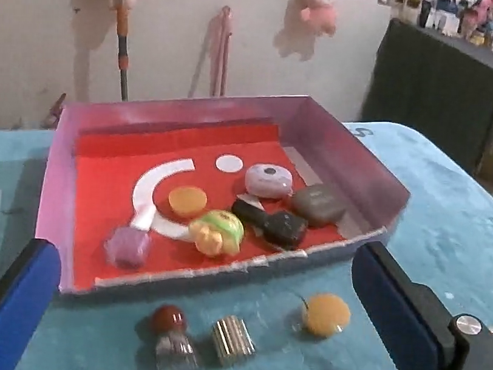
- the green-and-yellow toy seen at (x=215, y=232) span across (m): 0.045
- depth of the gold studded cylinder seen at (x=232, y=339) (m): 0.226
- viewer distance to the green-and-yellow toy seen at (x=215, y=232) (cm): 30.1
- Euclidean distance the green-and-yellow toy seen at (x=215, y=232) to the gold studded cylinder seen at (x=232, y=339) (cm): 9.6
